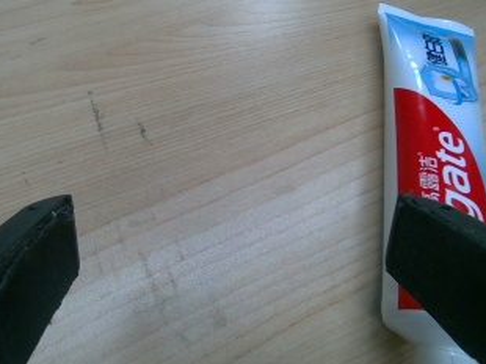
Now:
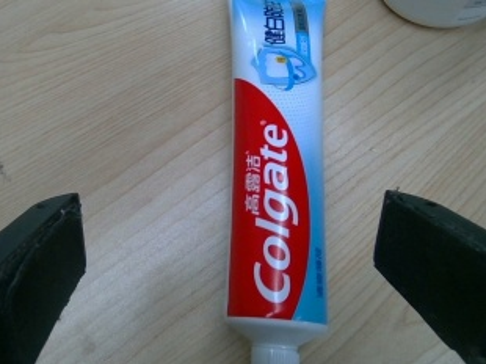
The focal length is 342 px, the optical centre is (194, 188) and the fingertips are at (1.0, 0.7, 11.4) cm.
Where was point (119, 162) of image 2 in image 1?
[262, 148]
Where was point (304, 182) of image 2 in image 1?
[484, 190]
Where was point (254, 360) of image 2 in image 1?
[426, 361]
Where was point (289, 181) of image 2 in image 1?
[470, 185]
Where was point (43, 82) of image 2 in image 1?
[190, 64]
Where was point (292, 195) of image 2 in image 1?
[475, 199]
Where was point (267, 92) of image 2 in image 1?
[437, 103]
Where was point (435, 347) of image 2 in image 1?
out of view
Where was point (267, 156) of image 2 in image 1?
[444, 159]
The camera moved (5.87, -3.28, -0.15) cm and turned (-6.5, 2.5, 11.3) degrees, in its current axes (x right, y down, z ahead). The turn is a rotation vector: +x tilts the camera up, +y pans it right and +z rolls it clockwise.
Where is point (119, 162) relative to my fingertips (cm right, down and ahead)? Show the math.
Same point in image 1: (262, 148)
Lens distortion: small
Without the rotation = (262, 148) rotated by (6.5, -2.5, -11.3) degrees = (235, 97)
Parallax in x = 235 - 119 = 116 px
Pixels from centre = 235 - 194 = 41 px
Depth = (focal length * move right - pixels from centre * move ahead) / parallax = (342 * 5.87 - 41 * (-0.15)) / 116 = (2007.54 - (-6.15)) / 116 = 2013.69 / 116 = 17.4 cm
Right of the camera = (x - centre x) * depth / focal length = (119 - 194) * 17.4 / 342 = -3.8 cm
Down from the camera = (y - centre y) * depth / focal length = (162 - 188) * 17.4 / 342 = -1.3 cm
From the fingertips = (right, down, depth) - fingertips = (-3.8, -1.3, 17.4) - (1.0, 0.7, 11.4) = (-4.8, -2.0, 6.0) cm
Would closing now pinch that exact spot? no
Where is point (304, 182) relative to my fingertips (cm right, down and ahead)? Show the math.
Same point in image 1: (484, 190)
Lens distortion: small
Without the rotation = (484, 190) rotated by (6.5, -2.5, -11.3) degrees = (455, 97)
Parallax in x = 455 - 304 = 151 px
Pixels from centre = 455 - 194 = 261 px
Depth = (focal length * move right - pixels from centre * move ahead) / parallax = (342 * 5.87 - 261 * (-0.15)) / 151 = (2007.54 - (-39.15)) / 151 = 2046.69 / 151 = 13.6 cm
Right of the camera = (x - centre x) * depth / focal length = (304 - 194) * 13.6 / 342 = 4.4 cm
Down from the camera = (y - centre y) * depth / focal length = (182 - 188) * 13.6 / 342 = -0.2 cm
From the fingertips = (right, down, depth) - fingertips = (4.4, -0.2, 13.6) - (1.0, 0.7, 11.4) = (3.4, -0.9, 2.2) cm
Would closing now pinch that exact spot? no
